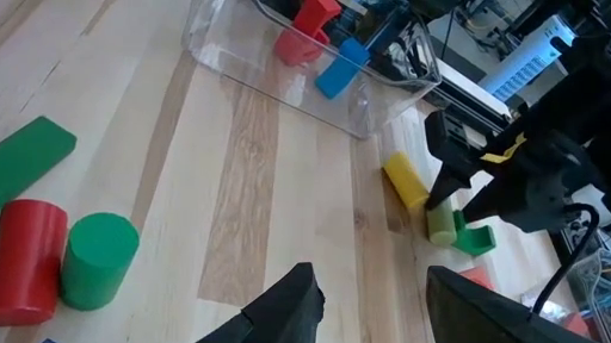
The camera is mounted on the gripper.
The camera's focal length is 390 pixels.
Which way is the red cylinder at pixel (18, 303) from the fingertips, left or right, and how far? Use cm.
left by 16.0 cm

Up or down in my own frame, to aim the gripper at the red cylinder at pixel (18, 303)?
down

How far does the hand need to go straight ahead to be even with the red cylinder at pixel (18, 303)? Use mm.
56 mm

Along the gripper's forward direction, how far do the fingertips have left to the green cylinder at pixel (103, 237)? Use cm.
7.1 cm

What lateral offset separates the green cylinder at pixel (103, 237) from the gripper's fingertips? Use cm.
left by 12.3 cm

